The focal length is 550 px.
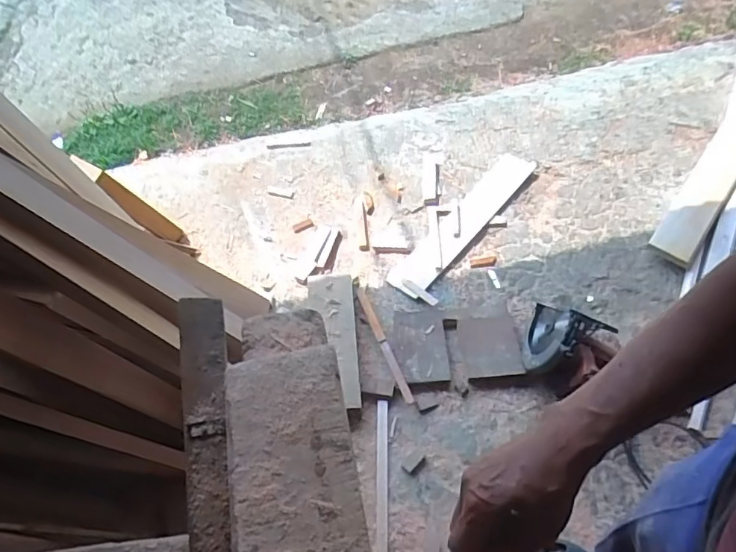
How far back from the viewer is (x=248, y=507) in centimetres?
57.7

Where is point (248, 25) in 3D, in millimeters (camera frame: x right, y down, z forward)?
(-509, -1070, 2339)

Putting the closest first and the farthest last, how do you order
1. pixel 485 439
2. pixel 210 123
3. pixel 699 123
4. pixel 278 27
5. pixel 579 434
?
pixel 579 434 → pixel 485 439 → pixel 699 123 → pixel 210 123 → pixel 278 27

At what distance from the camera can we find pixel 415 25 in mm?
2314

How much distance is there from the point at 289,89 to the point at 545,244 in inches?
46.01

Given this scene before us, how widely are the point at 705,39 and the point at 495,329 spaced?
5.591 feet

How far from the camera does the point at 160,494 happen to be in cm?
114.0

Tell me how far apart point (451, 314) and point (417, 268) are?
0.611 ft

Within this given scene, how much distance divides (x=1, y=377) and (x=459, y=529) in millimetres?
786

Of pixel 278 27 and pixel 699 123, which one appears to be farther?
pixel 278 27

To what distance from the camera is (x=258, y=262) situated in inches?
62.45

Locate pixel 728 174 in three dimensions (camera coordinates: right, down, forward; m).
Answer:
(1.074, -0.304, 1.631)

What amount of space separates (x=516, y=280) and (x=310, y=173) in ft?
2.431

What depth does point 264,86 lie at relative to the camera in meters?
2.154

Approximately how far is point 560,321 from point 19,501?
3.744 feet

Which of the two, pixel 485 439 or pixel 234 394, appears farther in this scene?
pixel 485 439

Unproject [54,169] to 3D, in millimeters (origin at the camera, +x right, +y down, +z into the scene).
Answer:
(-612, -208, 1069)

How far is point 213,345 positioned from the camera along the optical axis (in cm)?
70.5

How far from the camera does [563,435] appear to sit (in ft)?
1.389

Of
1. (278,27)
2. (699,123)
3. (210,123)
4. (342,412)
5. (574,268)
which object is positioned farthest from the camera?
(278,27)

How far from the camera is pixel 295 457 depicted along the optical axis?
23.80 inches

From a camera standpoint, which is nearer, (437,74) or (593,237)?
(593,237)

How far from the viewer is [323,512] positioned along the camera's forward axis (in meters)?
0.574
